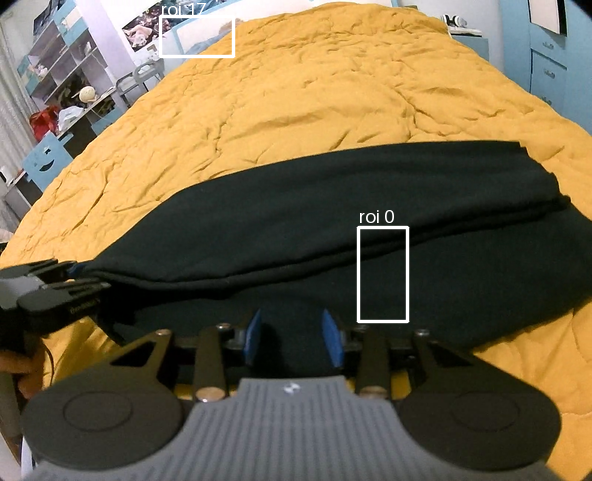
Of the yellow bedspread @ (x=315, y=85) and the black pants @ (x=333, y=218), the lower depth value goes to the black pants.
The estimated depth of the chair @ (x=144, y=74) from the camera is 142.0cm.
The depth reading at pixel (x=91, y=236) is 38.3cm.
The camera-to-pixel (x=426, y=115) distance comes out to 32.4cm.
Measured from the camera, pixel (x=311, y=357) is 14.0cm away.
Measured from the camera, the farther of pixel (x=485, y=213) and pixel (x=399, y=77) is pixel (x=399, y=77).
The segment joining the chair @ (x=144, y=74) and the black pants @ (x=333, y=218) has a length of 198.4cm.
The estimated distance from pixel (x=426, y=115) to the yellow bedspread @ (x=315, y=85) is 27.7cm.
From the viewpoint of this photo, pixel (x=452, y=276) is 13.6cm away.
